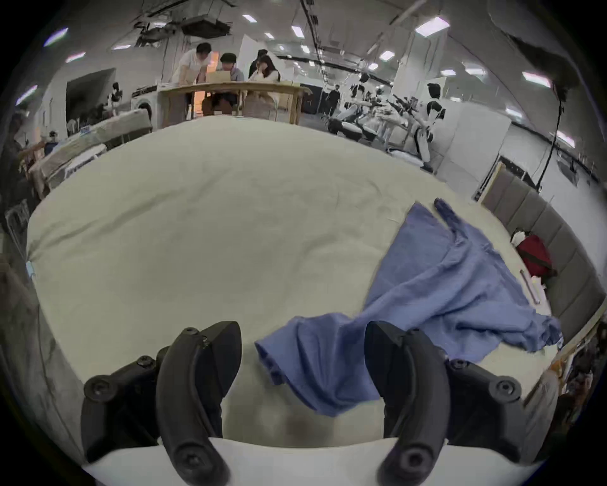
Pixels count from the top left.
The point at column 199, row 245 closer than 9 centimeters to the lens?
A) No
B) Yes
A) No

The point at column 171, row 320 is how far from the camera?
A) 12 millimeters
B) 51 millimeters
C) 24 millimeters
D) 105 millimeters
D) 105 millimeters

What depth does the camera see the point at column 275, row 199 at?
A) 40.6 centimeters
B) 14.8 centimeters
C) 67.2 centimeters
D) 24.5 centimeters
D) 24.5 centimeters

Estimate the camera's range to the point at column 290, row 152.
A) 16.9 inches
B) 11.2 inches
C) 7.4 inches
A) 16.9 inches

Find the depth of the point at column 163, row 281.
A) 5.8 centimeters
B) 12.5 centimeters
B) 12.5 centimeters

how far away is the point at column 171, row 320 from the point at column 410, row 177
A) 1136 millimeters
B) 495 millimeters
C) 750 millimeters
C) 750 millimeters

